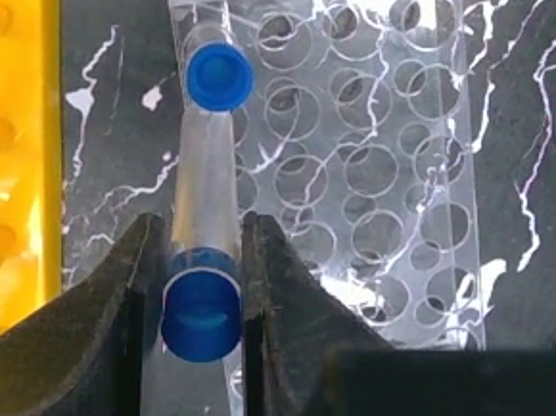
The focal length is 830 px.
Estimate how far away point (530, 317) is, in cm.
27.2
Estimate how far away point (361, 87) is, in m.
0.246
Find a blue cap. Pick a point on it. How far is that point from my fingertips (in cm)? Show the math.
Where the fingertips would meet: pixel (202, 231), depth ~ 14.9 cm
Blue cap: pixel (219, 77), depth ~ 16.8 cm
Forward = object depth - fingertip depth = 16.8 - 14.9 = 1.9 cm
Right of the fingertips ~ 0.2 cm
Down from the fingertips ~ -2.9 cm
Straight-line distance = sqrt(forward**2 + right**2 + down**2) = sqrt(1.9**2 + 0.2**2 + (-2.9)**2) = 3.5 cm
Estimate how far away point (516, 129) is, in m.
0.257
